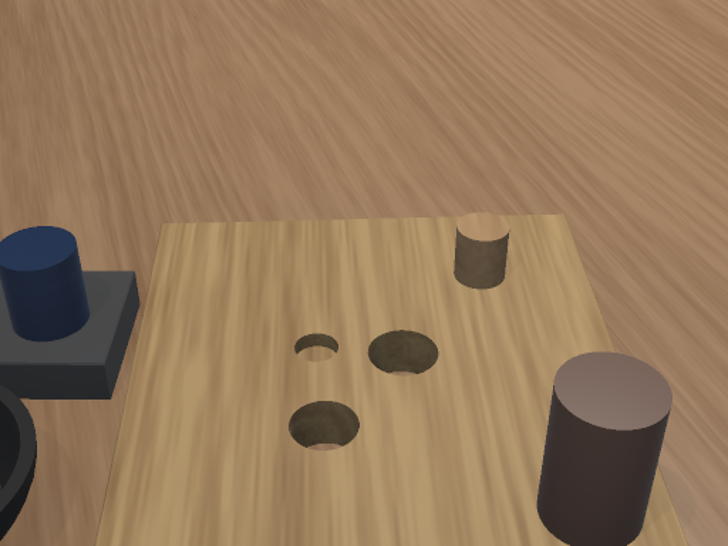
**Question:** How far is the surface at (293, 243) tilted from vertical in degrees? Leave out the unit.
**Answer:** 90

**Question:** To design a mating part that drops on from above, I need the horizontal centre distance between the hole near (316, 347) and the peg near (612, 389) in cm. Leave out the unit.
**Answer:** 9.0

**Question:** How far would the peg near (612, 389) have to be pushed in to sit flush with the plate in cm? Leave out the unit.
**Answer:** 3.8

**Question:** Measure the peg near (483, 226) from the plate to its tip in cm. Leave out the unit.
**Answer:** 1.8

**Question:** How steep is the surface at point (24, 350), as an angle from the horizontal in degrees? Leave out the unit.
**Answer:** 0

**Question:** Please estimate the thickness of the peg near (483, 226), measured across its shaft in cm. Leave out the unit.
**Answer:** 1.6

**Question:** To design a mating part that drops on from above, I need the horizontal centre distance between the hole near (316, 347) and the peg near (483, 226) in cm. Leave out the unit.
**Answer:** 6.1

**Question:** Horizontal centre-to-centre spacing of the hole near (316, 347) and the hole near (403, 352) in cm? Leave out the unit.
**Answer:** 2.5

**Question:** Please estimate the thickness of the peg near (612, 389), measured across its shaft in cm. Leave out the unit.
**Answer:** 2.5

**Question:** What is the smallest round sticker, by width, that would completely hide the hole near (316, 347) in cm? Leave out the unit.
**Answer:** 1.3

